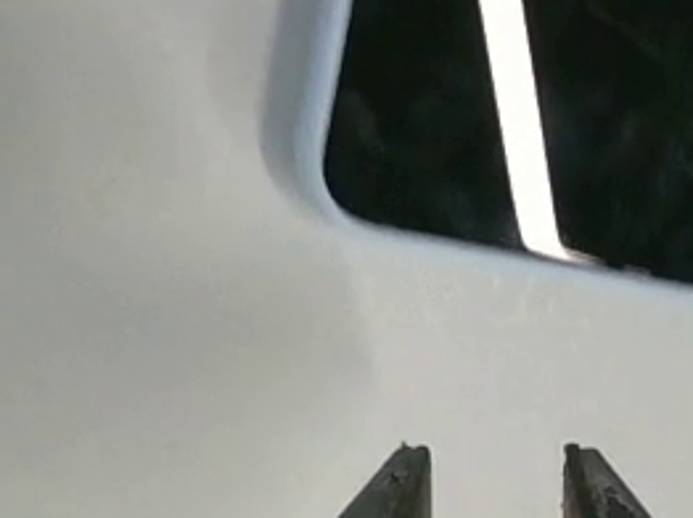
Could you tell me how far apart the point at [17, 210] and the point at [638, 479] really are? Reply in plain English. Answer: That's roughly 13 centimetres.
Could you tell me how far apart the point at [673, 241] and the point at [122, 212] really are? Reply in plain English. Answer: That's roughly 10 centimetres.
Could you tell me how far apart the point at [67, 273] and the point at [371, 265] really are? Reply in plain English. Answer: That's roughly 5 centimetres.
